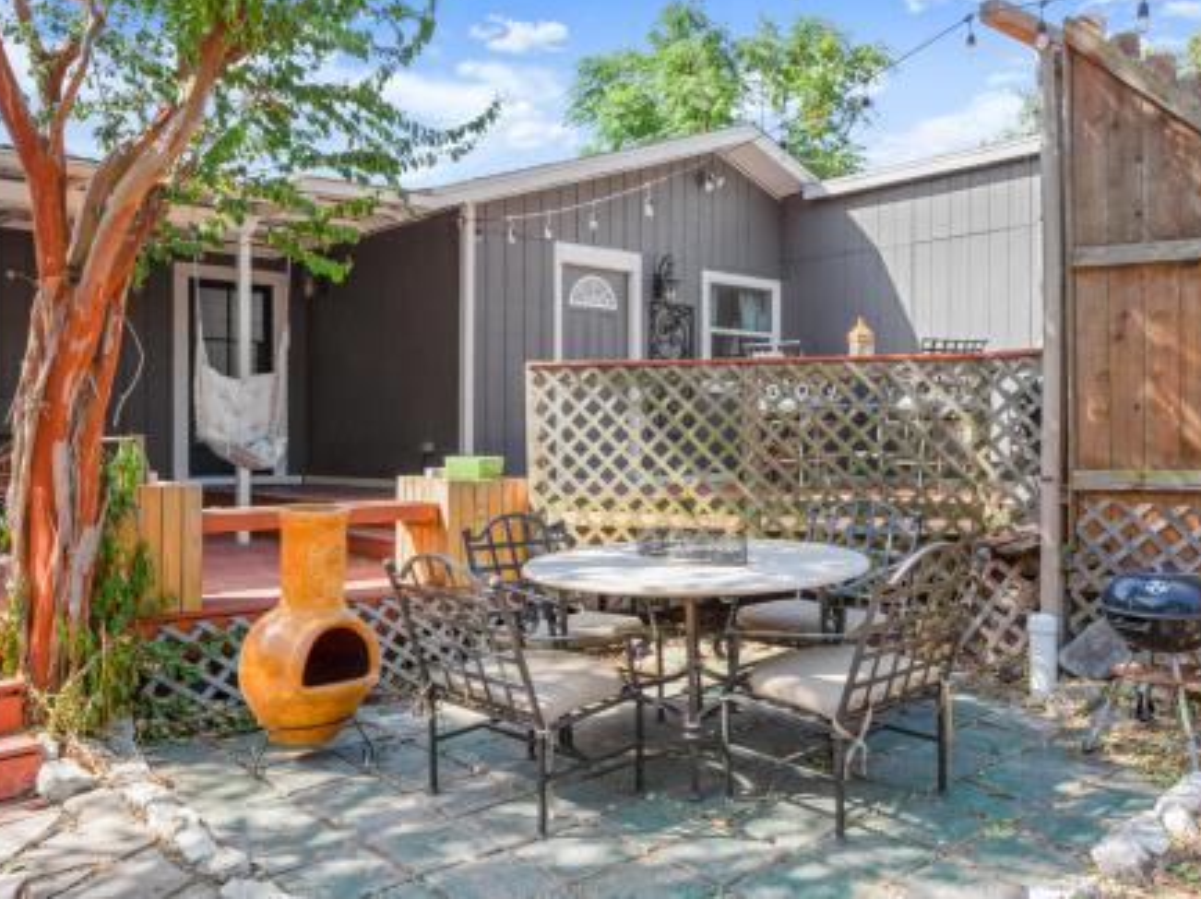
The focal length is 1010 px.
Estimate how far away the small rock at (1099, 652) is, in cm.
463.3
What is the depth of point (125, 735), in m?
3.80
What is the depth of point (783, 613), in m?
4.26
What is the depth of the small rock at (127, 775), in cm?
344.7
